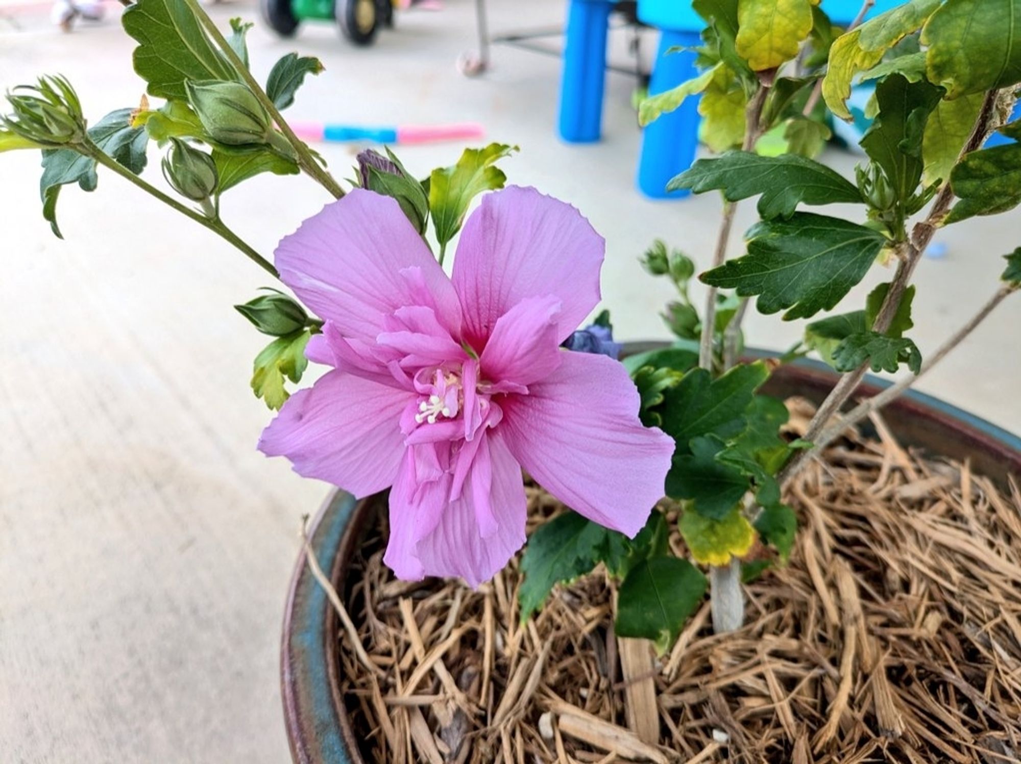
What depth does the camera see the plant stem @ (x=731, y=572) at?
Looks like 12.2 inches.
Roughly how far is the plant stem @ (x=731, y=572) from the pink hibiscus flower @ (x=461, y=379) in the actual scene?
My estimate is 5.3 inches.
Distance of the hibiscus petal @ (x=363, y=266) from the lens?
8.6 inches, roughly.
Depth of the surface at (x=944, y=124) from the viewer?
It's about 8.9 inches away.
